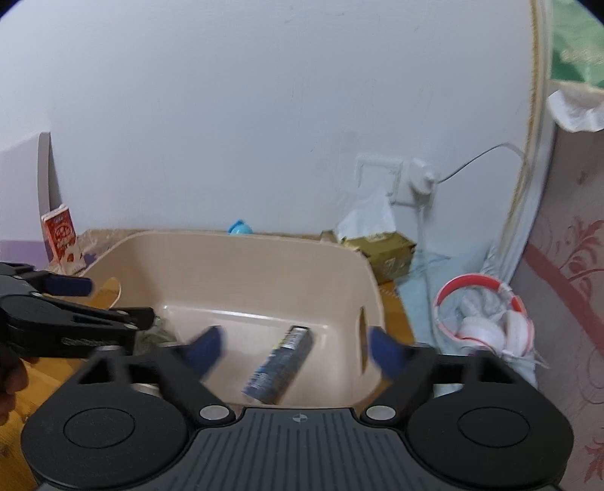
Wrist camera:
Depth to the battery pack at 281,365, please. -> The distance from the camera to the battery pack at 281,365 is 285 millimeters.
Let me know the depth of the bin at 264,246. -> Relative to the camera, the bin at 264,246 sits at a depth of 322 millimeters.
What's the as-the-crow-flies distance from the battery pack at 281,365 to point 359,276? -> The 3D distance between the battery pack at 281,365 and point 359,276 comes to 125 millimeters.
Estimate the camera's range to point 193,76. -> In this image, the depth of point 193,76 is roughly 427 millimeters.
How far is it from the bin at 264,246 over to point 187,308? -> The vector from the bin at 264,246 to point 187,308 has a length of 152 millimeters.
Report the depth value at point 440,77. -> The camera sees point 440,77 at a depth of 397 millimeters.
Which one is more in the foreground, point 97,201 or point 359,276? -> Checking point 97,201 against point 359,276, the one with less depth is point 359,276.
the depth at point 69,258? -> Looking through the camera, point 69,258 is about 414 millimeters away.
